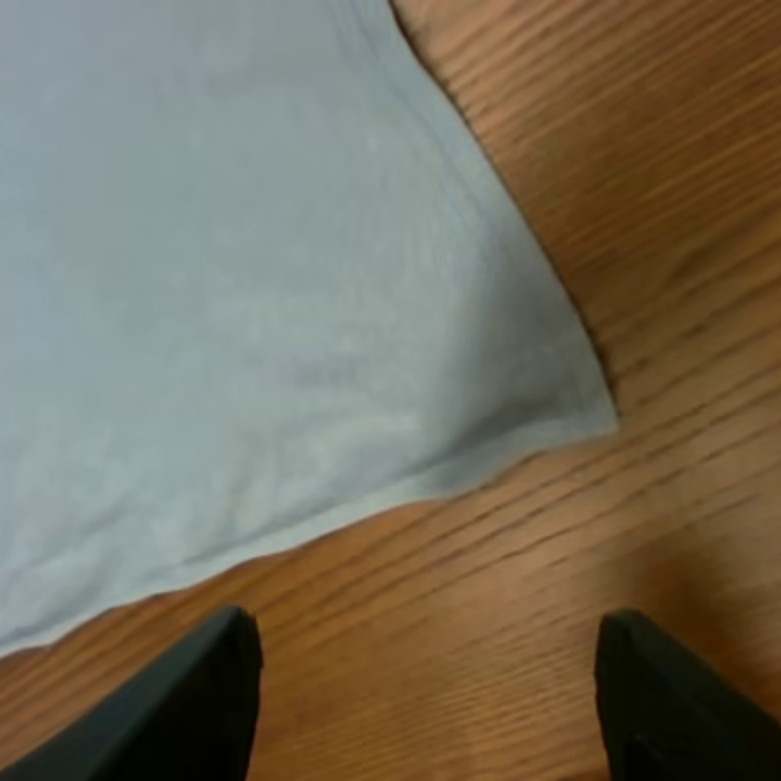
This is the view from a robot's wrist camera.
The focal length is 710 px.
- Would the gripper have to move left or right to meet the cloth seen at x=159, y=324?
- Left
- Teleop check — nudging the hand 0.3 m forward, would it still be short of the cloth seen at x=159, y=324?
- No
